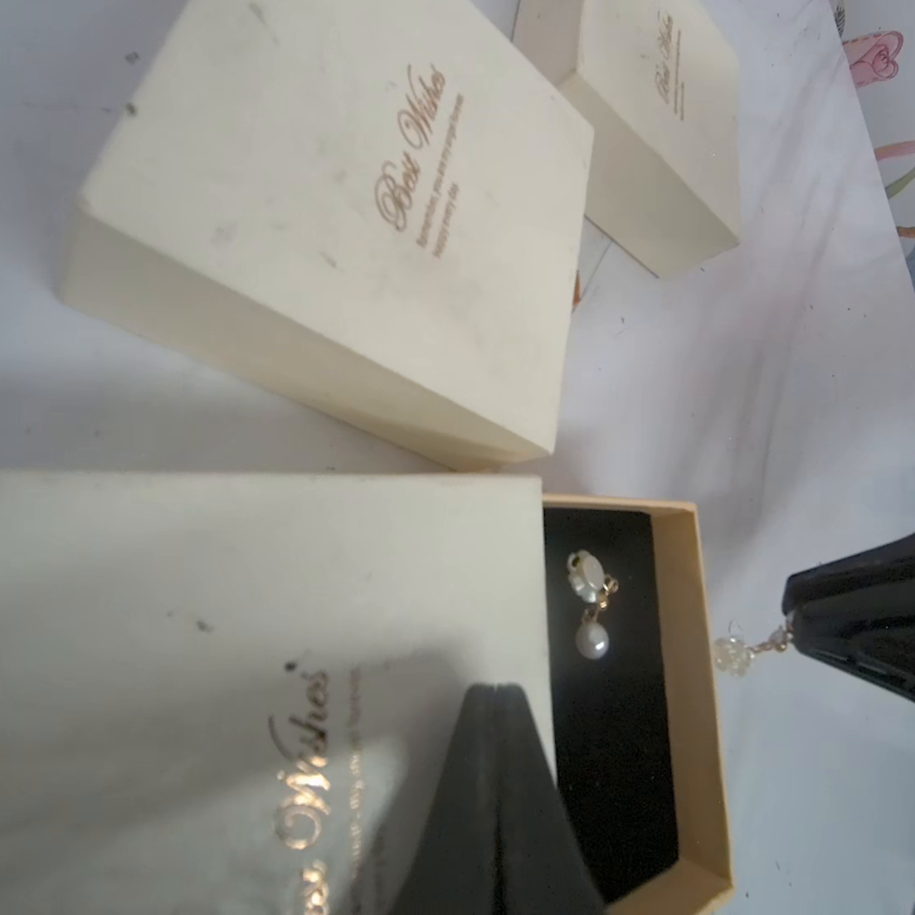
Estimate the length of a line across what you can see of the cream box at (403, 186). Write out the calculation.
True size: about 9.0 cm
Endpoints: (145, 77), (576, 260)
Apparent size = sqrt((576 - 145)^2 + (260 - 77)^2) = 468 px
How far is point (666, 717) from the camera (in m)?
0.14
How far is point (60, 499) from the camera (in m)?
0.06
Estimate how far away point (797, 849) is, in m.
0.22
